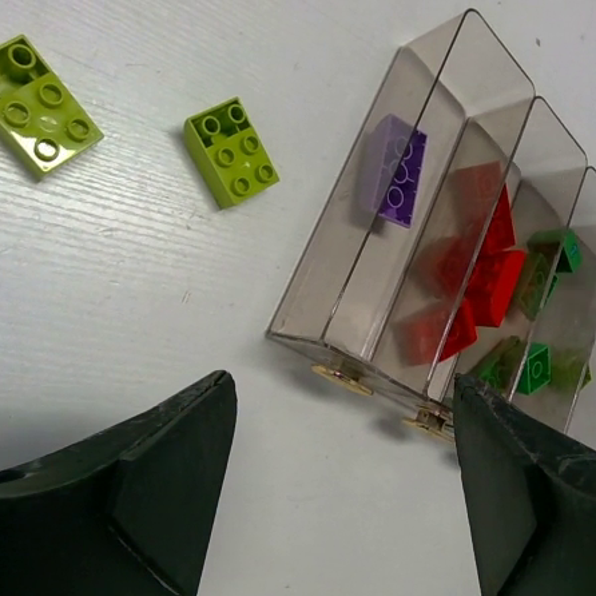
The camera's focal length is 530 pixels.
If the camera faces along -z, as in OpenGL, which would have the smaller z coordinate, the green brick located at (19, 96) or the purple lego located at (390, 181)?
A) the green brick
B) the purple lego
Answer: B) the purple lego
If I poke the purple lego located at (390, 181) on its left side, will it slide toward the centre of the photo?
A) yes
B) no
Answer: B) no
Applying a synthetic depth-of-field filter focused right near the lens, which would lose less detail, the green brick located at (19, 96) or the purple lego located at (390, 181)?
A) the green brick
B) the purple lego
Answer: A) the green brick
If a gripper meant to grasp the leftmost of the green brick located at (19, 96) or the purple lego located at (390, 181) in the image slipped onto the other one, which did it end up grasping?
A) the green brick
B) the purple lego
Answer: B) the purple lego
